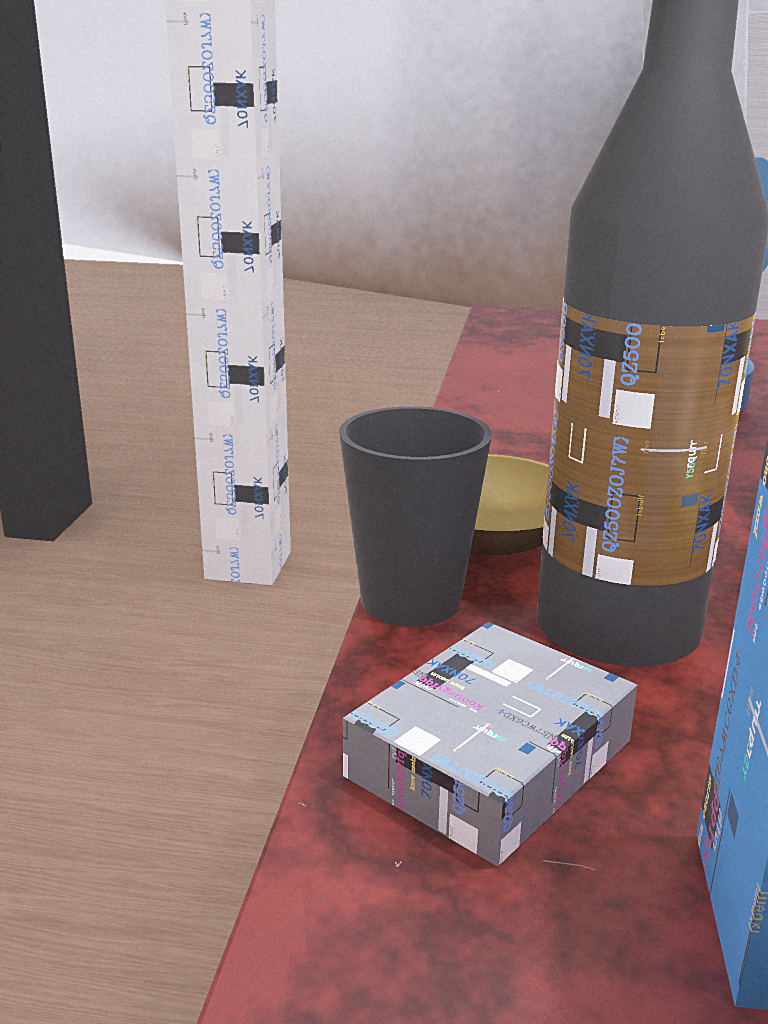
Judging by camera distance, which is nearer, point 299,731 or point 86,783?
point 86,783

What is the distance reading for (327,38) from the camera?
414.5 centimetres

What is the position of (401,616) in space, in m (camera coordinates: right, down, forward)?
(0.008, 0.048, 0.473)

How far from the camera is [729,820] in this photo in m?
0.308

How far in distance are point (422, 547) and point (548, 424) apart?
302 millimetres

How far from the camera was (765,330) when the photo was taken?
97.3 cm

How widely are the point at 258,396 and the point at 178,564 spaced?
0.450m

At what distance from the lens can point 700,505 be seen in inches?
16.58

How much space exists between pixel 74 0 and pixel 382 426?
5081 millimetres

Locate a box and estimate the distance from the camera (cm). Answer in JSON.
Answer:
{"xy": [488, 738], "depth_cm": 35.6}

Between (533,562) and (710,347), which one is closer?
(710,347)

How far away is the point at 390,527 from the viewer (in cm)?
45.0

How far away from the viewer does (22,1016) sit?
3.788 ft

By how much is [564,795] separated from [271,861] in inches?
4.12

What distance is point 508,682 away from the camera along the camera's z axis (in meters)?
0.388

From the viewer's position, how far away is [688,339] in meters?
0.387

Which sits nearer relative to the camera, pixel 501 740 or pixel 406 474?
pixel 501 740

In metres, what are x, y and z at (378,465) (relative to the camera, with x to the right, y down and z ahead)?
(-0.002, -0.020, 0.436)
